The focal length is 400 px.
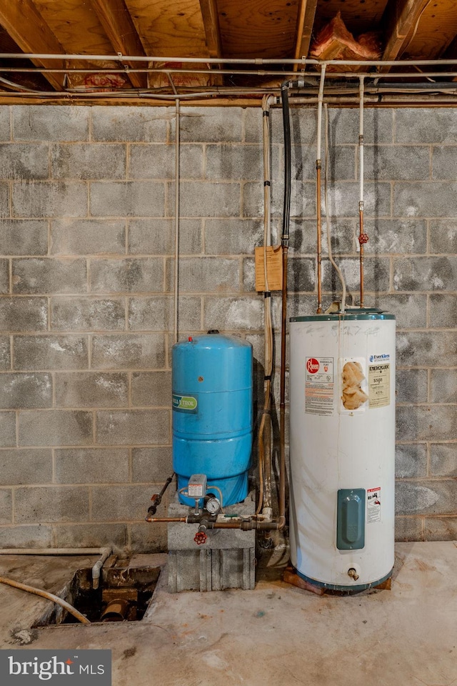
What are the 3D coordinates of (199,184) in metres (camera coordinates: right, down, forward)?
(-0.15, -0.84, 2.11)

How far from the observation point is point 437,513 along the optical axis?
85.2 inches

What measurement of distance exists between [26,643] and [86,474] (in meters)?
0.75

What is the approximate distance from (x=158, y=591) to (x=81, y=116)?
2.38 metres

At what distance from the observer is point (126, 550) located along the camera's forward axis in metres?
2.13

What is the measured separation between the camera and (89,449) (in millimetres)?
2129

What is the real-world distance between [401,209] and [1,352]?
2.27 meters

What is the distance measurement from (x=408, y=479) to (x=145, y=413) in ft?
4.81

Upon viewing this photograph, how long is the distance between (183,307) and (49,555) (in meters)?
1.49

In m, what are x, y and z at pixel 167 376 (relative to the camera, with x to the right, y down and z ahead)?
(-0.33, 0.18, 2.12)

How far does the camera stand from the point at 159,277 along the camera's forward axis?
211cm

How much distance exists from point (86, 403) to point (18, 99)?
1.62m

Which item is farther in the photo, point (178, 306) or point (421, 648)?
point (178, 306)

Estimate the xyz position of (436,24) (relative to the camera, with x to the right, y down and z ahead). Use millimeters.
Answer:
(967, -1478, 1848)

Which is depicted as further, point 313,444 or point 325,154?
point 325,154

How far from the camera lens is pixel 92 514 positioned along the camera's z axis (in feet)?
7.00

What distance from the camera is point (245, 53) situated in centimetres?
206

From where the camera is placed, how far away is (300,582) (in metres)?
1.81

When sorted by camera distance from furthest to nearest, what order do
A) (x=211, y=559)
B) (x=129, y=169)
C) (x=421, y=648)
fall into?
(x=129, y=169) → (x=211, y=559) → (x=421, y=648)

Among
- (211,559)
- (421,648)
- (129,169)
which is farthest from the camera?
(129,169)

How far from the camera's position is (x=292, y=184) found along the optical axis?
2.12 m

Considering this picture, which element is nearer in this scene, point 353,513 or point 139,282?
point 353,513

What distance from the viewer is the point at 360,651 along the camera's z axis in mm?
1463
